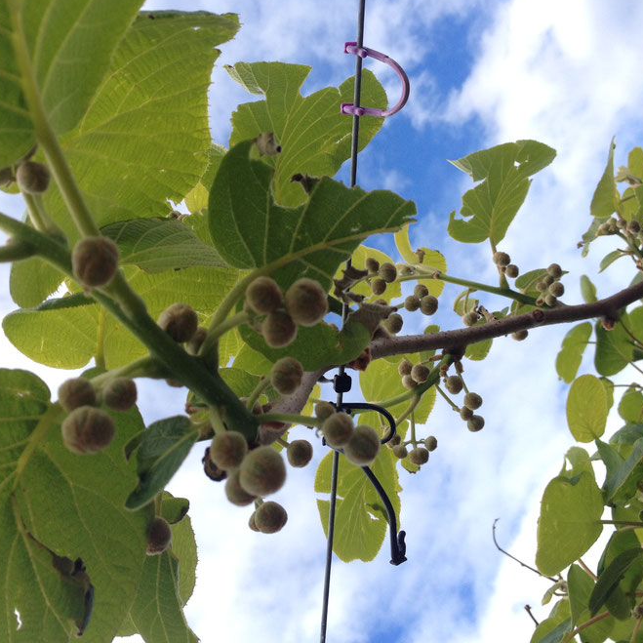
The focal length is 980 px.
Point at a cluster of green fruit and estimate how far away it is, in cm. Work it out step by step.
Position in the image: (284, 308)
Opposite edges: (250, 313), (328, 301)
Apparent size = √((328 - 250)² + (313 - 301)²) = 79 px
Physical size ≈ 2.9 cm
Depth = focal length × physical size / apparent size = 980 × 2.9 / 79 = 36.0 cm
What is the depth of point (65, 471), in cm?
41.2
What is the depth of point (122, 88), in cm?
43.9
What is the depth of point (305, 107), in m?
0.573
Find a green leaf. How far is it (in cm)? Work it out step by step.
Position in the image: (293, 227)
Opposite edges: (209, 210), (400, 225)
Apparent size = √((400 - 209)² + (225 - 210)²) = 192 px
Physical size ≈ 7.7 cm
Depth = focal length × physical size / apparent size = 980 × 7.7 / 192 = 39.3 cm
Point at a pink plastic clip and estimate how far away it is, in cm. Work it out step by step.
Position in the image: (382, 59)
Opposite edges: (368, 48), (382, 116)
Apparent size = √((382 - 368)² + (116 - 48)²) = 69 px
Physical size ≈ 4.0 cm
Depth = focal length × physical size / apparent size = 980 × 4.0 / 69 = 56.8 cm
